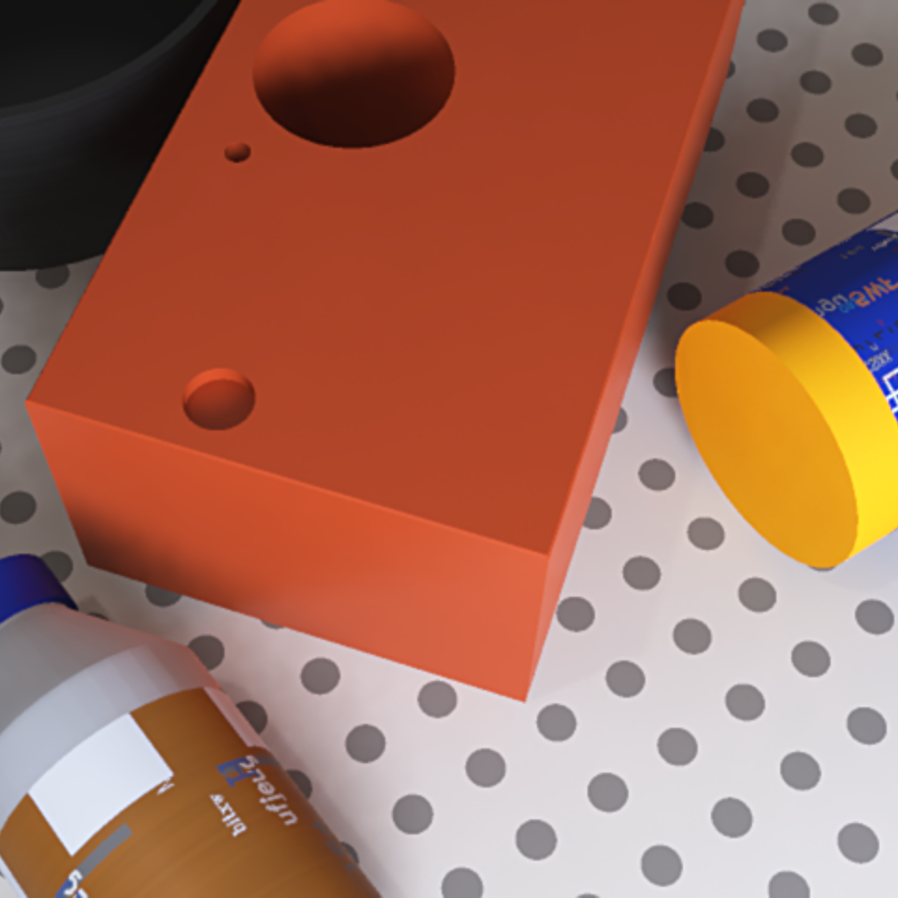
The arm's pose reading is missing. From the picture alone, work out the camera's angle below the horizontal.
Roughly 60°
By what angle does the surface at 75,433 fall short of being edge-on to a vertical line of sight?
Roughly 0°
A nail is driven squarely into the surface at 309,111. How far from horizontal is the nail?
Roughly 0°
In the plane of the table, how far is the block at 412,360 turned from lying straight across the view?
Roughly 72°
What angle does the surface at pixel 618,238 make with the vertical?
Roughly 90°
